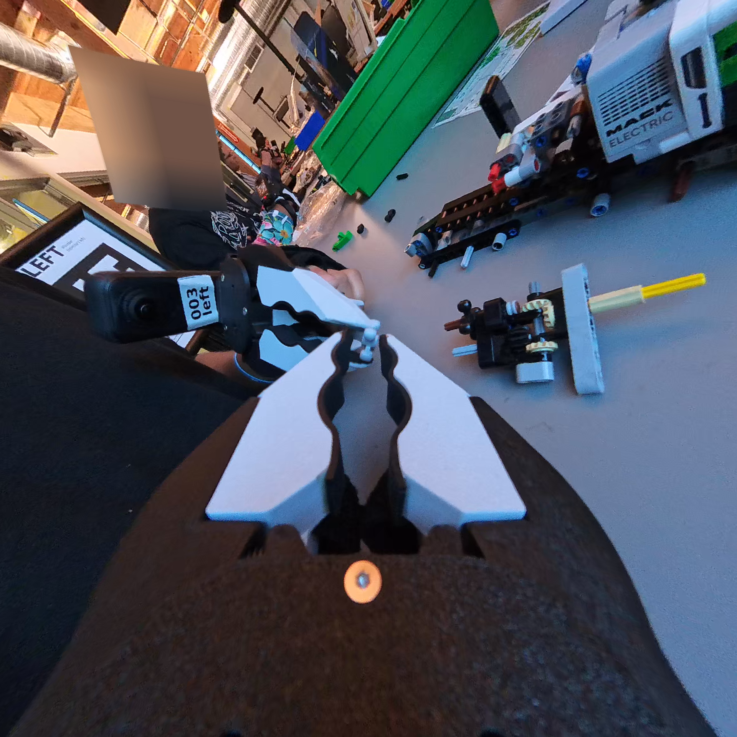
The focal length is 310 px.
camera range to point column 18, row 638	154 mm
point column 261, row 268 camera range	207 mm
estimated depth of point column 187, row 20	4420 mm
more remote of point column 314, row 92 and point column 583, row 456	point column 314, row 92
sensor-to-point column 443, row 309 distance	222 mm
camera-to-point column 394, row 478 distance	72 mm
